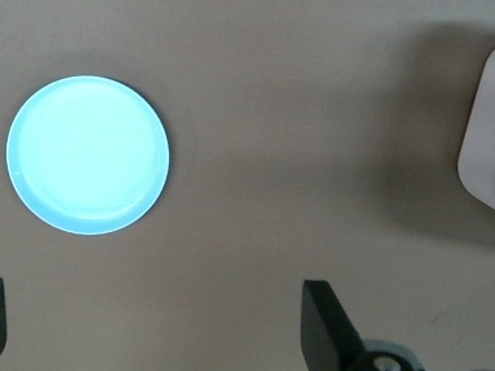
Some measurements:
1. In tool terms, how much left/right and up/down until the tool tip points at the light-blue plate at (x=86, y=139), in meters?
left by 0.105, then up by 0.001
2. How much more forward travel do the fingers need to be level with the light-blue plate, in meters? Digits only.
0.425
